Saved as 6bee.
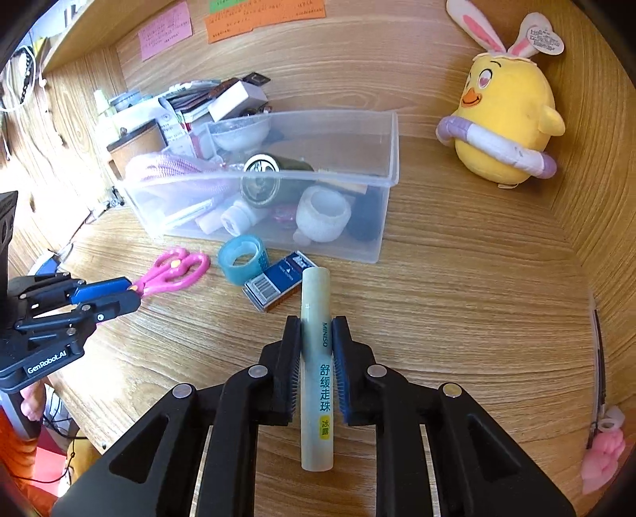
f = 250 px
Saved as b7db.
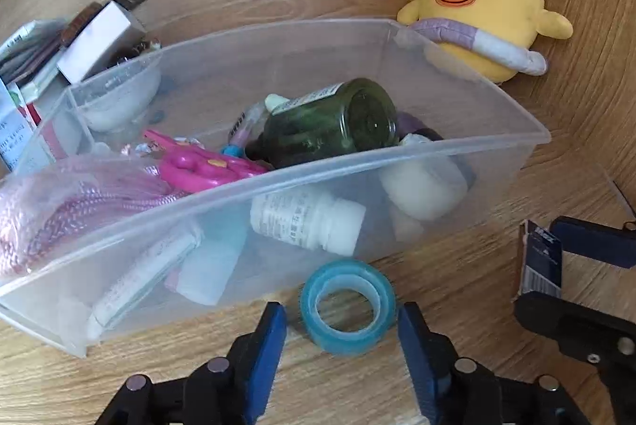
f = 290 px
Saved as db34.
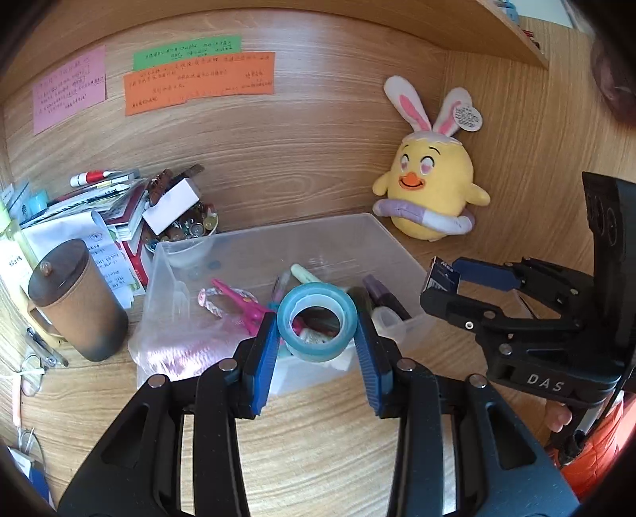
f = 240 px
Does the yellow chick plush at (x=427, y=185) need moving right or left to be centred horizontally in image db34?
left
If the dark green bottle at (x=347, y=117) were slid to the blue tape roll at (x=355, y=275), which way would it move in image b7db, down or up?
down
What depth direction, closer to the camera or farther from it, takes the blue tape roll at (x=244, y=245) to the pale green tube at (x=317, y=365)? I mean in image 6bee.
closer
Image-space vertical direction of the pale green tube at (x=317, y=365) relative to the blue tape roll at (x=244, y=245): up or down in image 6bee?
down
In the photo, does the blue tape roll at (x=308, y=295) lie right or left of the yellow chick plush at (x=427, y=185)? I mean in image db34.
left
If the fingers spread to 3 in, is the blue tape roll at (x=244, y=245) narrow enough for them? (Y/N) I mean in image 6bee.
Y
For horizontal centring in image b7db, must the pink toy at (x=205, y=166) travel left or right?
right
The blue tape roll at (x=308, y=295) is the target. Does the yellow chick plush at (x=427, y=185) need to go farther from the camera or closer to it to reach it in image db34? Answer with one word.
closer
